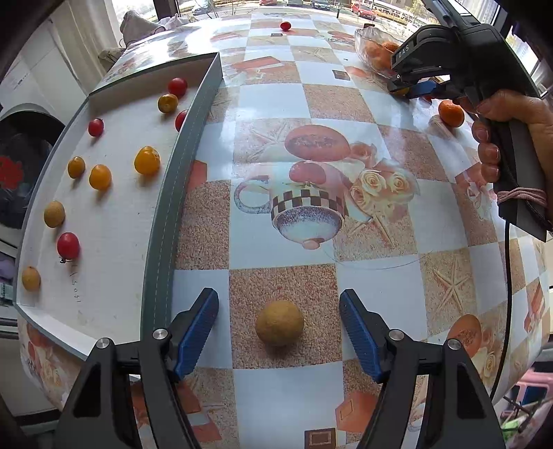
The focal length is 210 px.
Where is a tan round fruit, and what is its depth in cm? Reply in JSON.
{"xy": [279, 322], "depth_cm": 9.8}
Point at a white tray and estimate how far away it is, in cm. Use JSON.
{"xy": [114, 242], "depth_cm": 12.7}
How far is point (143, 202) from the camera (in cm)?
13.7
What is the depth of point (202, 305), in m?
0.096
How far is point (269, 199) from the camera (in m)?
0.142
